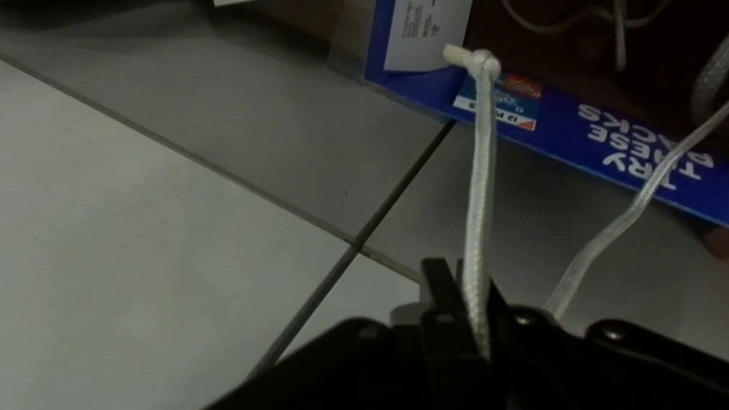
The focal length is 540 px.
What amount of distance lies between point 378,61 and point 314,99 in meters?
0.202

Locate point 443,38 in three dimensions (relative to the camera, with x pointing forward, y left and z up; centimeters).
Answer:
(33.2, -4.8, 10.0)

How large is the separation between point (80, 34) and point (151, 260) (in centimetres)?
29.8

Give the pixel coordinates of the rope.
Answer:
(478, 181)

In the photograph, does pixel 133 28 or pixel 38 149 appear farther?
pixel 133 28

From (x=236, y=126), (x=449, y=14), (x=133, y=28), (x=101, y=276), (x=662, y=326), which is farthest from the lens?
(x=133, y=28)

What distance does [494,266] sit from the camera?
0.384 m

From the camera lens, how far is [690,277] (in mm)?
444

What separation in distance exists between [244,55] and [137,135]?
18.4 centimetres

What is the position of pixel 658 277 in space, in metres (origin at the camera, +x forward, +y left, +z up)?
(0.429, -0.231, -0.057)

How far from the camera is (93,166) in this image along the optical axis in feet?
1.166

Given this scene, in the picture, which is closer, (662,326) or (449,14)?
(449,14)

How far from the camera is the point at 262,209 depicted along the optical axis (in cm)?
36.6

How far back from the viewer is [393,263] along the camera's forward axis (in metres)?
0.357

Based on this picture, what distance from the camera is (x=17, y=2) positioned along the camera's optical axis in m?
0.505

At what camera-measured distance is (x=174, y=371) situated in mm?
252

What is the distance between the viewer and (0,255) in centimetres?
27.9

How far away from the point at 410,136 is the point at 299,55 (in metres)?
0.161

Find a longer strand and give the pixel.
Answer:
[622, 225]
